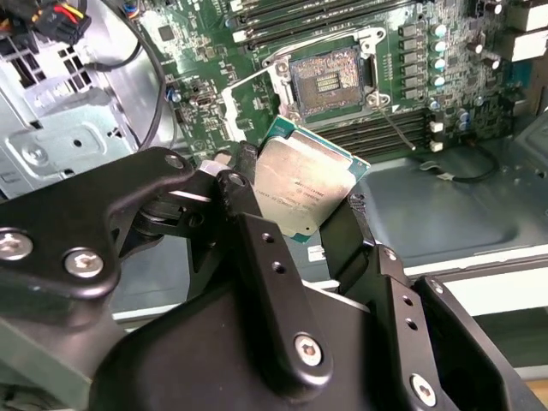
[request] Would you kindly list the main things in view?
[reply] A black gripper, a processor, a green circuit board with a socket and memory slots, a metal computer case and some cables are in view.
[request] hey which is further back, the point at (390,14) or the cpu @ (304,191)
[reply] the point at (390,14)
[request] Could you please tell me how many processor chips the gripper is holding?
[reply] Just one.
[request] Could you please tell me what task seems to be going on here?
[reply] The gripper seems to be handling a processor near its socket, either to install it or after removing it.
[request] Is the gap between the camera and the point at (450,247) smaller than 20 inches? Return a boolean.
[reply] true
